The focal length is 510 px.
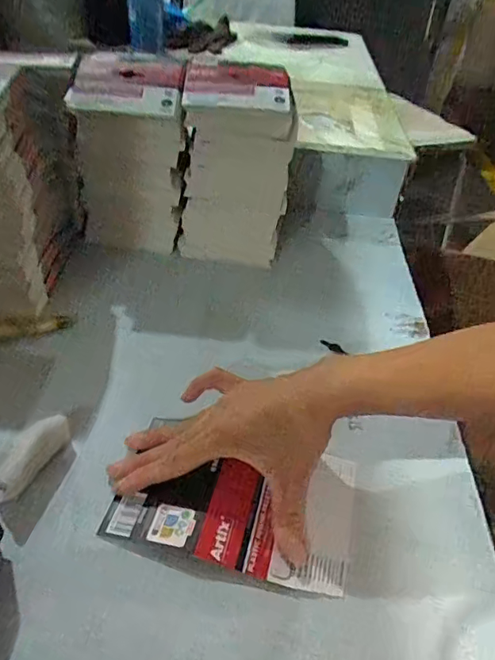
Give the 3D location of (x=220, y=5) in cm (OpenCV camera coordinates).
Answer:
(-7.2, -85.1, 133.1)

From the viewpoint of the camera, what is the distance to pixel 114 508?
1.103 feet

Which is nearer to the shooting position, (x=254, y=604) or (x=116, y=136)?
(x=254, y=604)

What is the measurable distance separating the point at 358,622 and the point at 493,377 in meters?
0.17

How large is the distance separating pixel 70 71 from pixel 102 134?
62mm

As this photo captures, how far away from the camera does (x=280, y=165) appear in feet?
1.69

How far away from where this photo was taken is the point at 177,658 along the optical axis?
278 millimetres

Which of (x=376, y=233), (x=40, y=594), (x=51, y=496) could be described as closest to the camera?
(x=40, y=594)

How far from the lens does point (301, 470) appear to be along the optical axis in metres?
0.32

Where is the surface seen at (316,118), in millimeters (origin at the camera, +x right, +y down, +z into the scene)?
(99, -302, 725)

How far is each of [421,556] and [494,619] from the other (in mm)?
51

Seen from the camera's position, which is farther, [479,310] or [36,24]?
[479,310]

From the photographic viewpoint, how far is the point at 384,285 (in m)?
0.56

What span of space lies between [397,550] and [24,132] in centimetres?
43.9

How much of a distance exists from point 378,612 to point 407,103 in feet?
4.93

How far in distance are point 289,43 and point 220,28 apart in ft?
0.48

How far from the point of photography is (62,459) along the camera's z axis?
361 millimetres

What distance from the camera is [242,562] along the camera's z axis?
31.3 cm

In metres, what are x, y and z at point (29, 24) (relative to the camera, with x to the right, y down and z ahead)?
(-0.356, -0.498, 0.830)

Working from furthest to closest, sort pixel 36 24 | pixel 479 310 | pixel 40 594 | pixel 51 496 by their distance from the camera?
pixel 479 310, pixel 36 24, pixel 51 496, pixel 40 594

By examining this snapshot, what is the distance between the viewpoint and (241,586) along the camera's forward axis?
0.30m

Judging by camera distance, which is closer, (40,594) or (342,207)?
(40,594)

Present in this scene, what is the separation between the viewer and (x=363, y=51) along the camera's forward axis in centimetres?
104.3
